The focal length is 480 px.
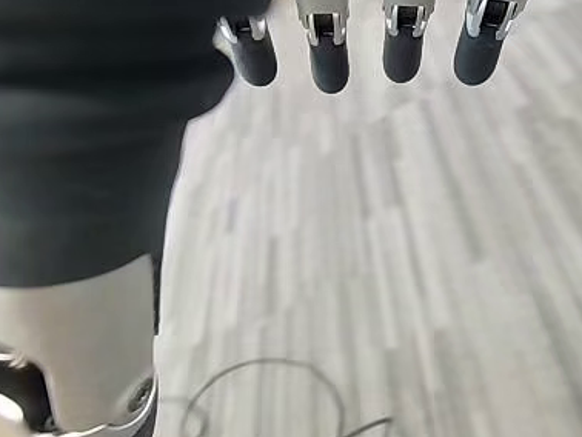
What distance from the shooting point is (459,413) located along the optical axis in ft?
2.43

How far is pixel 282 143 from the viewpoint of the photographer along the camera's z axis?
1400 millimetres

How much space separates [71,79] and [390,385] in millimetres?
842

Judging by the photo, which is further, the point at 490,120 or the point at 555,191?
the point at 490,120

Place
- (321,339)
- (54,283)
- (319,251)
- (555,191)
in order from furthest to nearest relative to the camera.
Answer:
(319,251) > (321,339) > (555,191) > (54,283)

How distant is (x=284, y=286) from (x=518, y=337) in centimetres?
49.9

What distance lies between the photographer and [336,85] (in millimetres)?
182

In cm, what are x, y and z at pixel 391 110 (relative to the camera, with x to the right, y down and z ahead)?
(25.4, -27.6, 120.0)

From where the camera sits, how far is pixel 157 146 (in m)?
0.07

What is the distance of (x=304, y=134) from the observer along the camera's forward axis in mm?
1361

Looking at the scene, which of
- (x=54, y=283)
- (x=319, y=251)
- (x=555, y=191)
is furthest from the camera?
(x=319, y=251)

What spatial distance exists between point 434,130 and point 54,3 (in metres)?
1.10

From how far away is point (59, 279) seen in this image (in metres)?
0.08

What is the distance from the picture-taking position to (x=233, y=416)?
0.98m

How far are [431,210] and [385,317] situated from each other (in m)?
0.24

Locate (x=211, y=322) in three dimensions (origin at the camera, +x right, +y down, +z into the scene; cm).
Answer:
(-18.4, 24.0, 116.3)

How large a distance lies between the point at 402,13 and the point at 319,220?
3.276 ft

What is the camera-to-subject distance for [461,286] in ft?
2.77

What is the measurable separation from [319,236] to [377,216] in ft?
0.48

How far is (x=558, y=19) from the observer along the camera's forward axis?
3.409 ft

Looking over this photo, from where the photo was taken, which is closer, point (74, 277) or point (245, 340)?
point (74, 277)

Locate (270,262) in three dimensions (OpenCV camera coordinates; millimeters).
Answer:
(-49, 102, 1161)

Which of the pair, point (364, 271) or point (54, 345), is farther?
point (364, 271)
